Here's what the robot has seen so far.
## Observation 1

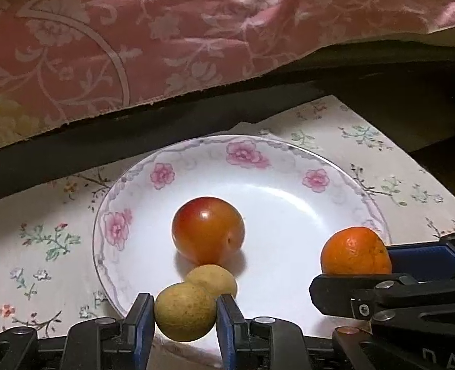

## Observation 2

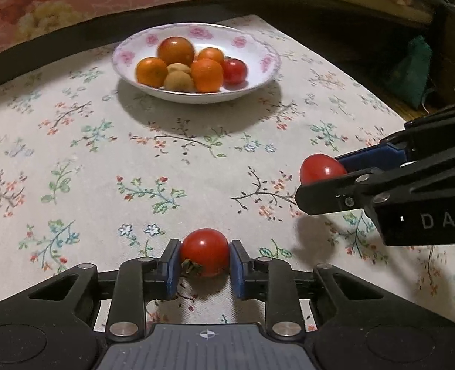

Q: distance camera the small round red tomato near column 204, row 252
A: Roughly 14 cm.
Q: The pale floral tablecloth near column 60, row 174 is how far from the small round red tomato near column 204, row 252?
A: Just about 14 cm.
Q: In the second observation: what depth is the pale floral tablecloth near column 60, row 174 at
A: The pale floral tablecloth near column 60, row 174 sits about 19 cm away.
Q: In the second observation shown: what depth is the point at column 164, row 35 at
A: It's roughly 32 cm from the lens.
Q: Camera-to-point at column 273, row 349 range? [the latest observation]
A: The depth is 5 cm.
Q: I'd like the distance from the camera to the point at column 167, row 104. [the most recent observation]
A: The camera is 26 cm from the point at column 167, row 104.
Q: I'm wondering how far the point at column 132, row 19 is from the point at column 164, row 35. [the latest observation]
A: Just about 6 cm.
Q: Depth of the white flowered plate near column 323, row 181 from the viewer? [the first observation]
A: Around 28 cm.
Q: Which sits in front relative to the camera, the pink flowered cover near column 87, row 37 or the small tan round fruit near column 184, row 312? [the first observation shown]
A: The small tan round fruit, I think.
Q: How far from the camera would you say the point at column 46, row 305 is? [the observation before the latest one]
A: It's roughly 21 cm from the lens.
